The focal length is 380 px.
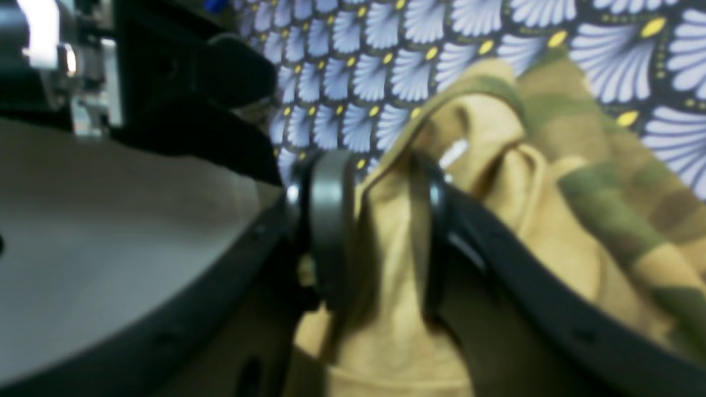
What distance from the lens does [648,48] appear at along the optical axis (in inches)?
4.17

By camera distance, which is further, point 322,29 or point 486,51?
point 322,29

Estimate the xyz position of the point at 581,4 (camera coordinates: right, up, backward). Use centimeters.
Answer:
(7.7, 6.6, -12.3)

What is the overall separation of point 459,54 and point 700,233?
11.0 cm

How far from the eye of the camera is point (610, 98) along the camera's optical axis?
0.111 metres

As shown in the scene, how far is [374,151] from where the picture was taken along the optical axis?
0.617 feet

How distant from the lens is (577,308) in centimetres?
5.9

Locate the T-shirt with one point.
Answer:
[558, 234]

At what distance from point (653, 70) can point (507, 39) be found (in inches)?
2.12

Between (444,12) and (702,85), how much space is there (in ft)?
0.344

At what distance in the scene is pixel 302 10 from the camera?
255 mm

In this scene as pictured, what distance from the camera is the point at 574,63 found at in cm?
11.3

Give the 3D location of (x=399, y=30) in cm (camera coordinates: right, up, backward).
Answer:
(2.3, 8.3, -18.8)

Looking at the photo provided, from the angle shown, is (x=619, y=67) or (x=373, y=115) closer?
(x=619, y=67)

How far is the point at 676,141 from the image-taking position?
0.097 metres

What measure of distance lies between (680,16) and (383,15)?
0.129 meters

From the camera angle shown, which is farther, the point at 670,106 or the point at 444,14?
the point at 444,14

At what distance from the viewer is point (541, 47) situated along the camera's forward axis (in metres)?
0.132
